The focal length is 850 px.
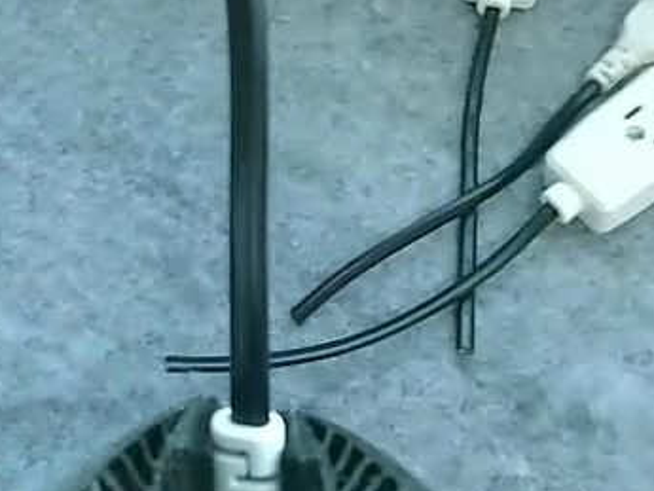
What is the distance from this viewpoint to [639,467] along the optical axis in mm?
226

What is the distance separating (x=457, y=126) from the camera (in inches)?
11.40

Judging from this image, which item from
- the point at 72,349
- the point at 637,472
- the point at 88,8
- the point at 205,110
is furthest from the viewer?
the point at 88,8

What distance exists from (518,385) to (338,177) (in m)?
0.09

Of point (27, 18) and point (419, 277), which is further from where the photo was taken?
point (27, 18)

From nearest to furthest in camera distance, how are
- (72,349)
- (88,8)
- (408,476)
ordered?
(408,476)
(72,349)
(88,8)

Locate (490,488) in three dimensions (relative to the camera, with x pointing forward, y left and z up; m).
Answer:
(0.227, -0.043, -0.065)

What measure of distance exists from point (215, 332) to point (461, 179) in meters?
0.09

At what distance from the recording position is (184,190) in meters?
0.28

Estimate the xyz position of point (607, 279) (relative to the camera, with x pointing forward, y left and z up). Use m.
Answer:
(0.255, -0.083, -0.010)

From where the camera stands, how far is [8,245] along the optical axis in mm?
278

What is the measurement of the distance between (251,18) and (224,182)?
0.17 m

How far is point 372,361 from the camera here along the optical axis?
248 mm

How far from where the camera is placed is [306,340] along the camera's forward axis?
25.4cm

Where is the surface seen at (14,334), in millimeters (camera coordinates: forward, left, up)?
(262, 96, -27)

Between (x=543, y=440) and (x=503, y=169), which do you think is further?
(x=503, y=169)

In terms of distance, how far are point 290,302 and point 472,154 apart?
78 mm

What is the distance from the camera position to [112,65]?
31.5 centimetres

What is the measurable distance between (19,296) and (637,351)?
0.614ft

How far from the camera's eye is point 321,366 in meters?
0.25

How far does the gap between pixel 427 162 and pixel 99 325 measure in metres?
0.12

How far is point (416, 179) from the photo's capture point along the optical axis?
27.9 centimetres
